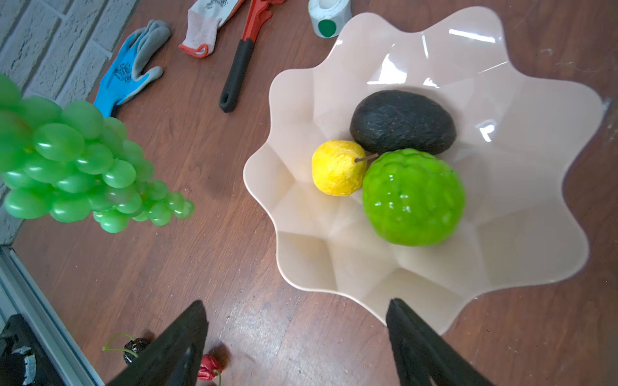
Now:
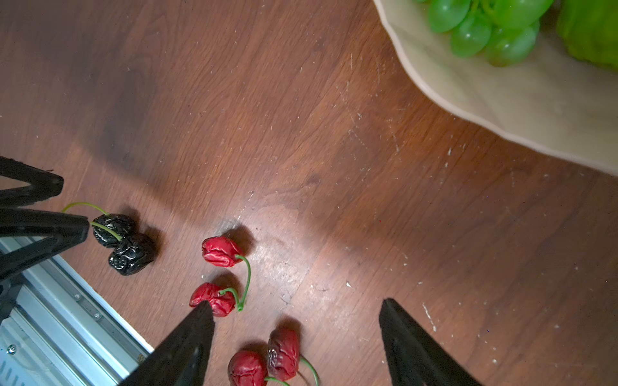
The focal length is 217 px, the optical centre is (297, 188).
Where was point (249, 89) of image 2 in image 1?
[226, 245]
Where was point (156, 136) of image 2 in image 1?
[170, 278]
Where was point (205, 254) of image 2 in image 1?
hidden
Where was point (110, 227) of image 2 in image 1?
[135, 350]
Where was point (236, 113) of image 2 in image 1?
[218, 260]
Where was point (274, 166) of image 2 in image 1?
[241, 297]
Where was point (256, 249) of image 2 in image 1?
[231, 362]
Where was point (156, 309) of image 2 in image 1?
out of view
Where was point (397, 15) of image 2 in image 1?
[285, 224]
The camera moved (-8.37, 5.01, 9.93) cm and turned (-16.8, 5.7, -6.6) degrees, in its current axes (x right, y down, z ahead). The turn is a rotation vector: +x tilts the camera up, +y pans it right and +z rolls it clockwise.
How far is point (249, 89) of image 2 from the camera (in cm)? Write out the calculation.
Match in image 1: (226, 245)
Lens distortion: small, but non-square pixels can throw off triangulation
Estimated depth: about 17.8 cm
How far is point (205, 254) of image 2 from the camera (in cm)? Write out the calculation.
Match in image 1: hidden, so can't triangulate
Estimated depth: about 16.2 cm
